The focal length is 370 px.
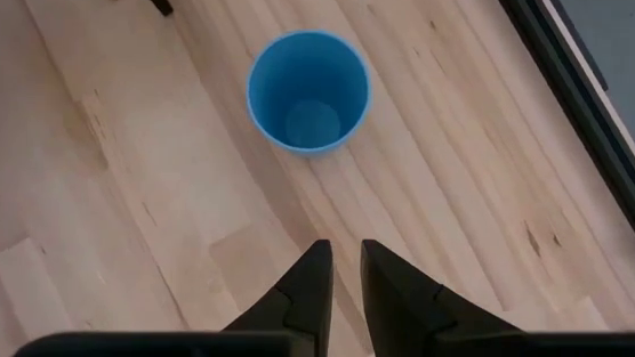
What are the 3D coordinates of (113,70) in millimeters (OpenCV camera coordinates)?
(-187, -100, 342)

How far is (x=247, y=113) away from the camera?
33.9 centimetres

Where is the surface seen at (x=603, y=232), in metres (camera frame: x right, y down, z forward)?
(0.255, 0.048, 0.329)

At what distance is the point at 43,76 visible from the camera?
342mm

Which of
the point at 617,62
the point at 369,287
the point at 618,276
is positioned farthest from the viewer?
the point at 617,62

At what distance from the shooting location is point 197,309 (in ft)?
1.061

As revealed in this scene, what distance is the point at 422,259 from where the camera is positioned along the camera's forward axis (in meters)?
0.328

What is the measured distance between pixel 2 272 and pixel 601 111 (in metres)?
0.544

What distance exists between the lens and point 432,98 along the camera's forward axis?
1.115ft

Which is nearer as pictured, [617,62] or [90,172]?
[90,172]

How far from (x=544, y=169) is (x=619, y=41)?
4.170 ft

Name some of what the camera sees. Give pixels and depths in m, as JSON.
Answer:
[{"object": "blue cup", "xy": [307, 90], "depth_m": 0.323}]

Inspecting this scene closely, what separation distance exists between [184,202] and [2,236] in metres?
0.168

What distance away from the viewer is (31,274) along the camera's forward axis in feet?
1.072

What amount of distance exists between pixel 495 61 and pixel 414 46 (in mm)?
75

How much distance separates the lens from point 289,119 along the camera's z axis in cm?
33.7

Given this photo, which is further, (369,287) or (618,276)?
(618,276)

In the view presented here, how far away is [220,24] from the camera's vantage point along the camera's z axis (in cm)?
34.6
